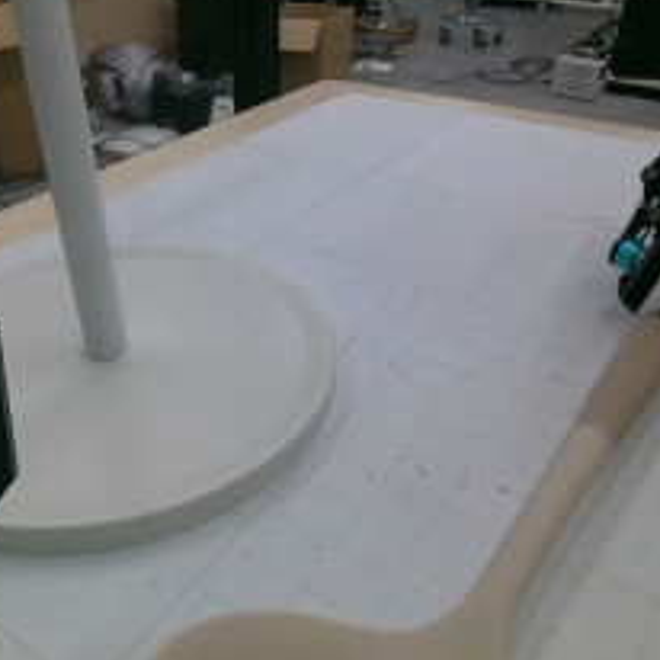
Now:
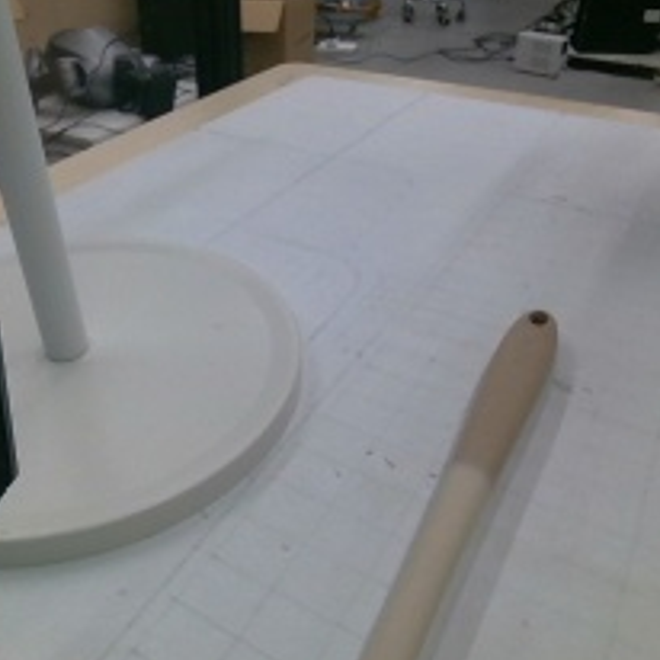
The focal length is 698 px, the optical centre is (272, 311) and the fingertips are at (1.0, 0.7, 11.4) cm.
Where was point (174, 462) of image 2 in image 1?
[208, 461]
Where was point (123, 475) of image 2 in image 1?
[156, 472]
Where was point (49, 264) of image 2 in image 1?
[94, 265]
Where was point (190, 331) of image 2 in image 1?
[226, 336]
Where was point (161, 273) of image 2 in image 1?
[198, 280]
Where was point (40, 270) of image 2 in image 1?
[84, 271]
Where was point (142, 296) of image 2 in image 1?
[179, 301]
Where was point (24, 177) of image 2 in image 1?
[73, 180]
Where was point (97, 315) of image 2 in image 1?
[135, 318]
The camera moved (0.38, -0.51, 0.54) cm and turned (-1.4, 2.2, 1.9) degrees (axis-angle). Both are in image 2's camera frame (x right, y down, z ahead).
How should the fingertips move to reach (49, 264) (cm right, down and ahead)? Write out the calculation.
In image 1: (94, 265)
Lens distortion: small
Corrected for the turn = (94, 265) rotated by (1.4, -2.2, -1.9) degrees = (63, 254)
Disparity in x = 63 − 49 = 14 px
Pixels from centre = 63 − 272 = -209 px
Depth = (focal length × move right − pixels from centre × move ahead) ÷ disparity = (698 × 0.38 − (-209) × 0.54) ÷ 14 = (265.24 − (-112.86)) ÷ 14 = 378.1 ÷ 14 = 27.0 cm
Right of the camera = (x − centre x) × depth ÷ focal length = (49 − 272) × 27.0 ÷ 698 = -8.6 cm
Down from the camera = (y − centre y) × depth ÷ focal length = (264 − 311) × 27.0 ÷ 698 = -1.8 cm
Offset = (right, down, depth) − fingertips = (-8.6, -1.8, 27.0) − (1.0, 0.7, 11.4) = (-9.6, -2.5, 15.6) cm
Would the fingertips close on that exact spot? no
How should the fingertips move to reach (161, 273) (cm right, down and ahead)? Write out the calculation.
In image 1: (198, 280)
Lens distortion: small
Corrected for the turn = (198, 280) rotated by (1.4, -2.2, -1.9) degrees = (169, 266)
Disparity in x = 169 − 161 = 8 px, too small to triangulate
Depth by eye ≈ 36.7 cm
Right of the camera = (x − centre x) × depth ÷ focal length = (161 − 272) × 36.7 ÷ 698 = -5.8 cm
Down from the camera = (y − centre y) × depth ÷ focal length = (273 − 311) × 36.7 ÷ 698 = -2.0 cm
Offset = (right, down, depth) − fingertips = (-5.8, -2.0, 36.7) − (1.0, 0.7, 11.4) = (-6.8, -2.7, 25.3) cm
Would the fingertips close on that exact spot? no
